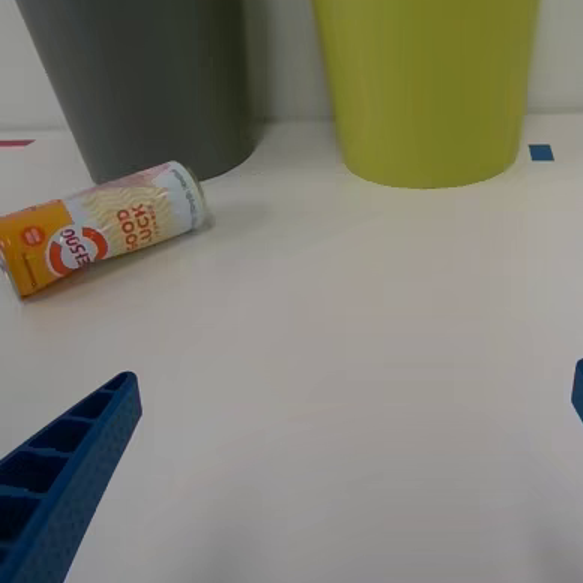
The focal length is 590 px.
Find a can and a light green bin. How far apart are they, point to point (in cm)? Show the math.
Can: pixel (105, 228), depth: about 37.7 cm
Light green bin: pixel (427, 17), depth: about 40.0 cm
Gap across the image: about 25.4 cm
Depth gap = 40.0 - 37.7 = 2.3 cm
Distance = sqrt(gap across the image^2 + depth gap^2) = sqrt(25.4^2 + 2.3^2) = 25.5 cm
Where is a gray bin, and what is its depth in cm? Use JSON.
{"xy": [144, 32], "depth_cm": 44.1}
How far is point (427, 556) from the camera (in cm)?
20.8
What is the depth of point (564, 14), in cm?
55.7
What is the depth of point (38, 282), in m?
0.362
